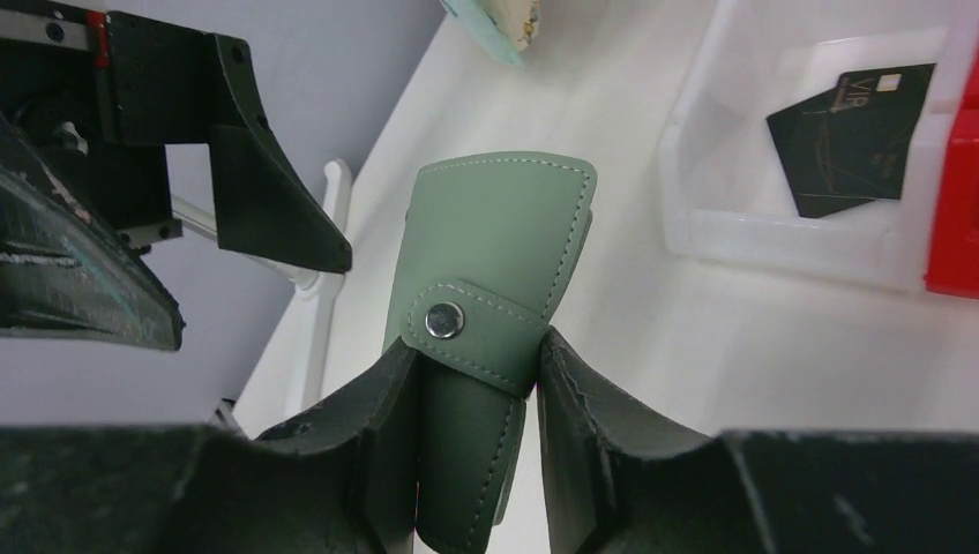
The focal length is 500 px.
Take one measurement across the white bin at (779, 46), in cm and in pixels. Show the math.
True size ≈ 12.0 cm
Edges: (678, 102), (945, 145)
Apparent size = √((945 - 678)² + (145 - 102)²) = 270 px
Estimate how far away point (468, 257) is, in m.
0.133
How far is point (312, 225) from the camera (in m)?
0.227
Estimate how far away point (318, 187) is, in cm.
68.2
